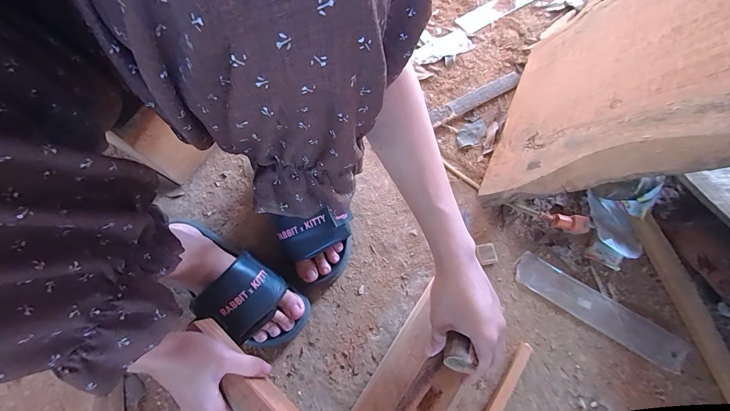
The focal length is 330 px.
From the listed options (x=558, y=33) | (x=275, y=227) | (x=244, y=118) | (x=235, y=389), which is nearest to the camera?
(x=244, y=118)

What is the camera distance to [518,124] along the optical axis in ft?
1.930

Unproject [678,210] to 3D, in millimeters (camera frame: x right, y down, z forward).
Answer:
(527, 8, 549)

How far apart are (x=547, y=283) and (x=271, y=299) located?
1.417 ft

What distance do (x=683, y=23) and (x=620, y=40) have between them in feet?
0.313

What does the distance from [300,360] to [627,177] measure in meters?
0.472

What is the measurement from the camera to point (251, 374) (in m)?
0.354

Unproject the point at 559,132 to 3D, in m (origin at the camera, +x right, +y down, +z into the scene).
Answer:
(0.281, -0.106, 0.472)

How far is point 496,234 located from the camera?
561 mm

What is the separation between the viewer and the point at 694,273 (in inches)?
20.74

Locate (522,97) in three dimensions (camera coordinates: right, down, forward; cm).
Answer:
(30.4, -21.0, 63.3)

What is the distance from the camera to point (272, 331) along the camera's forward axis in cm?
44.9

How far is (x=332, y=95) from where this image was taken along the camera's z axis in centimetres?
15.2

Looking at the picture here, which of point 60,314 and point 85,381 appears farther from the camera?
point 85,381

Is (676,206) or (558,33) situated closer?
(676,206)

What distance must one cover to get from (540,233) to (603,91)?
0.233 metres

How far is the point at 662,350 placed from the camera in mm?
493

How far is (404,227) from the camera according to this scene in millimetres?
556

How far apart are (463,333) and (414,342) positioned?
0.102 metres

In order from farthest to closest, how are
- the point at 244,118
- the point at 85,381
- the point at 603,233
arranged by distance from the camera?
the point at 603,233
the point at 85,381
the point at 244,118

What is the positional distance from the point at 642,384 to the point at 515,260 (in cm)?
24.0

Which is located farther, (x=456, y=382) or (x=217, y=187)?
(x=217, y=187)

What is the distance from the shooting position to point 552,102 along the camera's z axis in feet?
1.773
